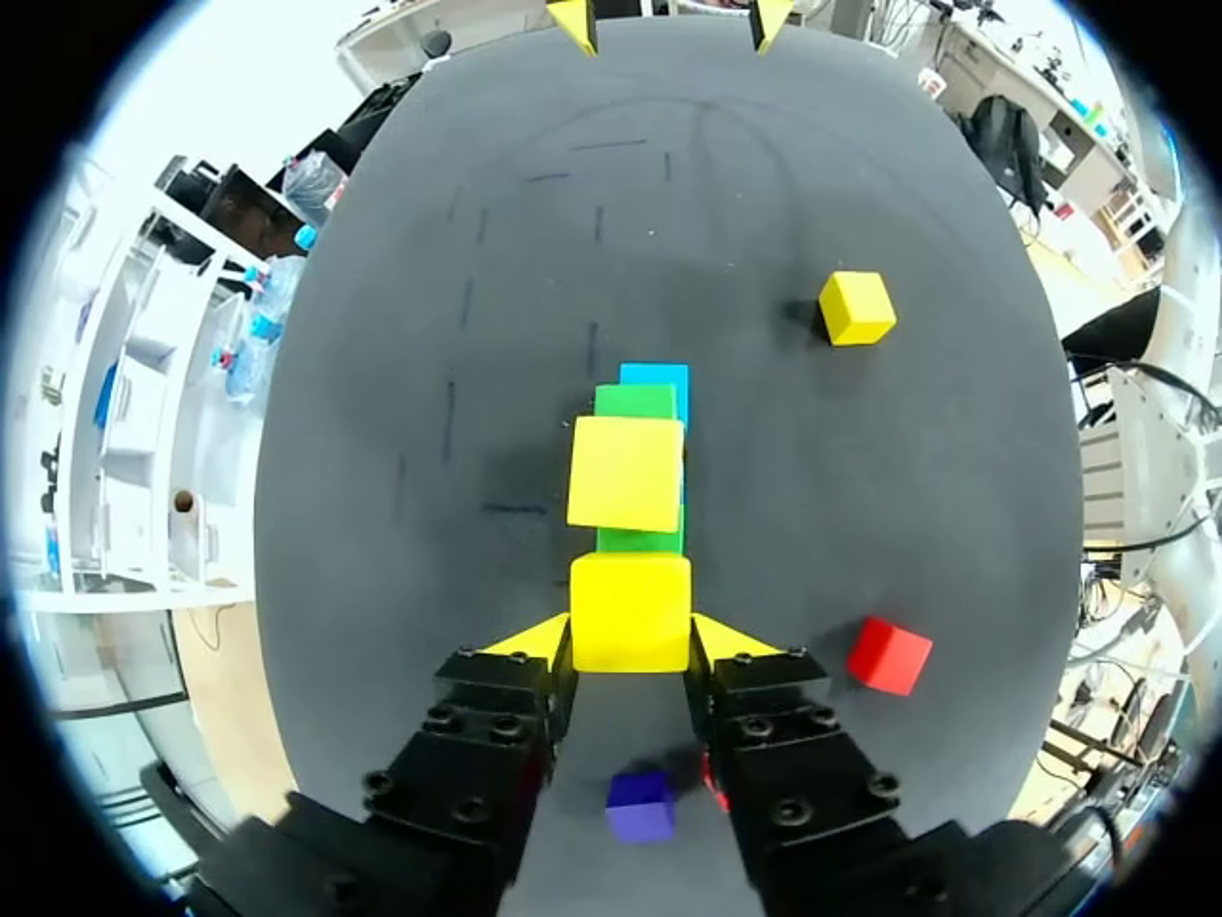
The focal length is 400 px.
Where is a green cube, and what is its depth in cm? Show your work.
Location: (613, 400)
Edge pixels: (594, 401), (676, 401)
Span in the image = 676 − 594 = 82 px
Real span ≈ 3.0 cm
Distance from the camera = focal length × real span / span in the image = 400 × 3.0 / 82 = 14.6 cm
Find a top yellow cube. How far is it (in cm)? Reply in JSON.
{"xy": [854, 300], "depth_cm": 16.7}
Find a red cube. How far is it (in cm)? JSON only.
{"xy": [888, 658], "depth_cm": 14.5}
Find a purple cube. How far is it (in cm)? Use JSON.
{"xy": [638, 801], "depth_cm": 15.0}
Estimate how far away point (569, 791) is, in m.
0.179
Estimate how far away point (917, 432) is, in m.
0.184
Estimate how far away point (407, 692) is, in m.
0.197
